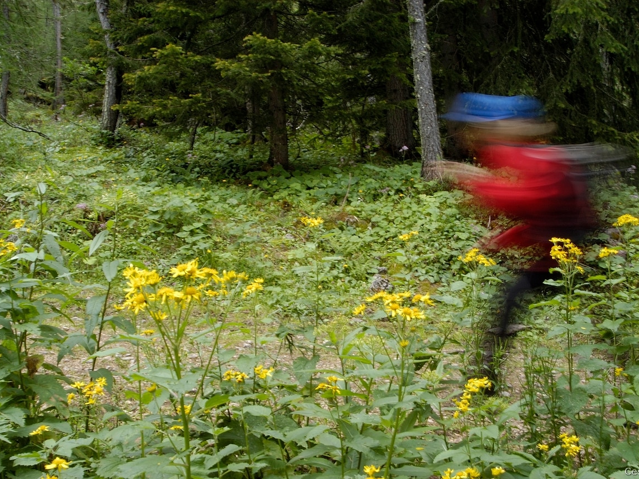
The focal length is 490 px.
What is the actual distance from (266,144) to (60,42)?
20.2 metres

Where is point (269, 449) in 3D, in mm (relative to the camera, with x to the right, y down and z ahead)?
(-197, 835, 1925)

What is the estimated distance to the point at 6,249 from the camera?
233 cm

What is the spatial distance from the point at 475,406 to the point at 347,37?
7739 mm

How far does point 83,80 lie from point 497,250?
17.2 metres

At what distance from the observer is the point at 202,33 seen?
9.47 m

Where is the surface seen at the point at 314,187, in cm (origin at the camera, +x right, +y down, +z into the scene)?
(-9, -90, 839)

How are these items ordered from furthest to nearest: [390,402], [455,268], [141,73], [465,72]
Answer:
1. [465,72]
2. [141,73]
3. [455,268]
4. [390,402]

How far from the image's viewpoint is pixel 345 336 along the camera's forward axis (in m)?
2.36

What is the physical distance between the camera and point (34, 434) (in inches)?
74.3

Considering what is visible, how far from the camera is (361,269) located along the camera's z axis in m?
5.88

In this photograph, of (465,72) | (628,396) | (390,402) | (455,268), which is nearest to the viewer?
(390,402)

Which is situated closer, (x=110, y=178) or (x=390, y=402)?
(x=390, y=402)

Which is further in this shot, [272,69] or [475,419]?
[272,69]

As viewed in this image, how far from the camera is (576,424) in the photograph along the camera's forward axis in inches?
89.5

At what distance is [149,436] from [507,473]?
4.44ft

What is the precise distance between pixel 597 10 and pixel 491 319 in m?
6.44

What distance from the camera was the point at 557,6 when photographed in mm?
8197

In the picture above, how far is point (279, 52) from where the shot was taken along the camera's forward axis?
7565 mm

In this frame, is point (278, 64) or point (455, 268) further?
point (278, 64)

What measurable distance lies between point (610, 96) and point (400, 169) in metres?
4.13

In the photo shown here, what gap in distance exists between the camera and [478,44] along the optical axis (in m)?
9.59

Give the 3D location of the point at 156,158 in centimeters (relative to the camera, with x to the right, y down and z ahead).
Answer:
(-331, -165, 986)
